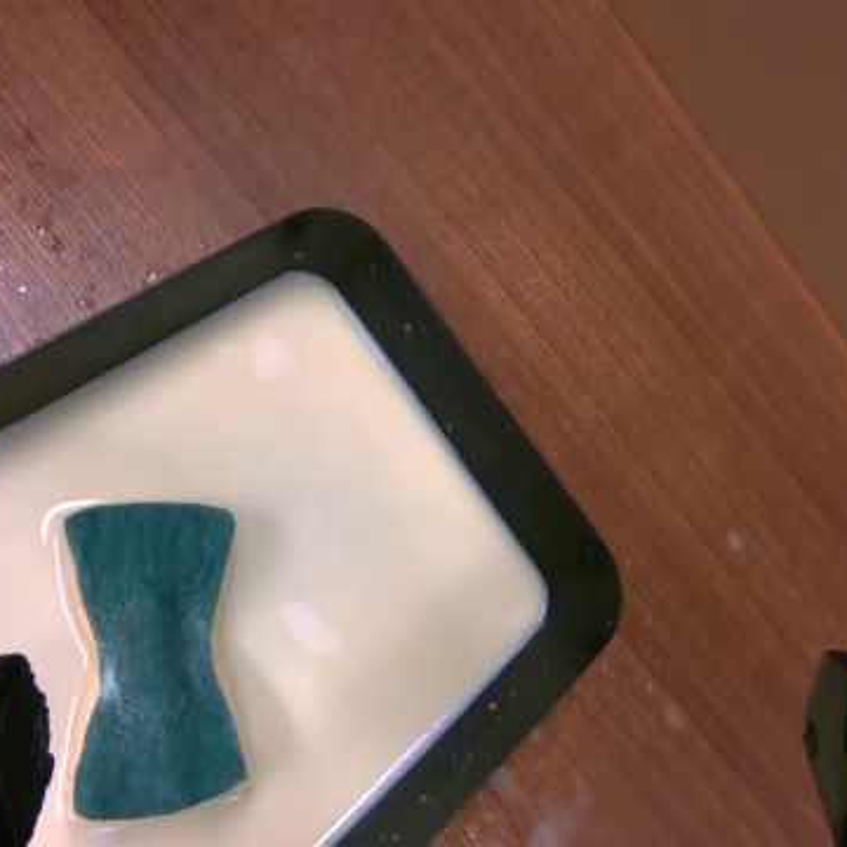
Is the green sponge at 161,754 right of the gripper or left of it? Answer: left
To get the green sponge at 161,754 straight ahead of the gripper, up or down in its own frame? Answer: down
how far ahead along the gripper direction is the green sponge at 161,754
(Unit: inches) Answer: 3.1
